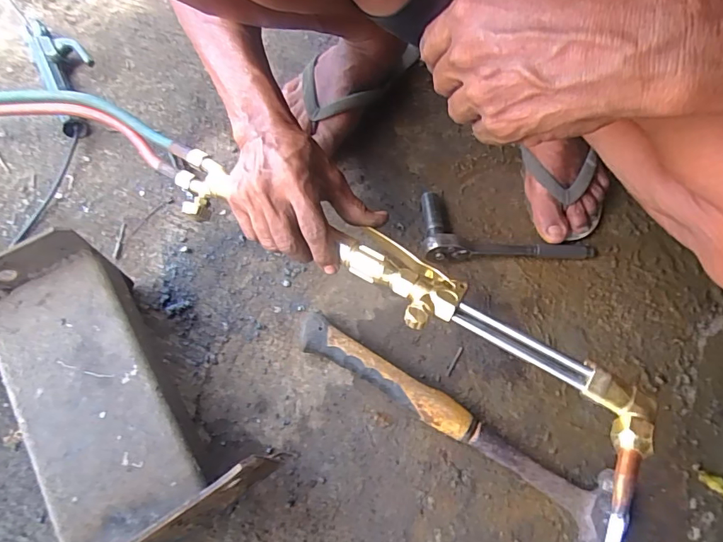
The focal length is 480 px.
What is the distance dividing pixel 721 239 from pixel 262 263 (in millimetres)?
391

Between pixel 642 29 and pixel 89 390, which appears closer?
pixel 642 29

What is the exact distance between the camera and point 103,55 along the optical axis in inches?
24.03

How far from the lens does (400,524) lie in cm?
42.1

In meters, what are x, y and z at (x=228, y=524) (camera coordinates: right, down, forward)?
(-0.113, 0.215, 0.410)

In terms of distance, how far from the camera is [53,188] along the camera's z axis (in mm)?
527

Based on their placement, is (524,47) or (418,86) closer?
(524,47)

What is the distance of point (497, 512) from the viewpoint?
43.3 centimetres

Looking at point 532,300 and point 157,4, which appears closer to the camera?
point 532,300

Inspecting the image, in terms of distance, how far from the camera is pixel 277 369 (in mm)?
469

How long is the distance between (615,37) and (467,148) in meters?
0.397

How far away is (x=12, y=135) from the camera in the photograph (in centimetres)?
55.2

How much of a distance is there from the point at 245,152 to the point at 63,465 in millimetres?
275

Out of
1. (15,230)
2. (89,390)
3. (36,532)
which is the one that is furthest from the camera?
(15,230)

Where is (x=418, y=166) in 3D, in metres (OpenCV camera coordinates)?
(0.069, -0.126, 0.578)

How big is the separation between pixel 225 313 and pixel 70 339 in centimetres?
14.4

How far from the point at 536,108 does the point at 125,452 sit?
341mm

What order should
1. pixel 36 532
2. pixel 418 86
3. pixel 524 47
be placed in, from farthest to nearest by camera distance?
pixel 418 86 → pixel 36 532 → pixel 524 47

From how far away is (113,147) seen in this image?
21.65 inches

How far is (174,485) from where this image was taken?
33.0 cm

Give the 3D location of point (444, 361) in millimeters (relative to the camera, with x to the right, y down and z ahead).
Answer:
(83, 91, 487)

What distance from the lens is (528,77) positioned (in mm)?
230

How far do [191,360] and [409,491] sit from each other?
237 millimetres
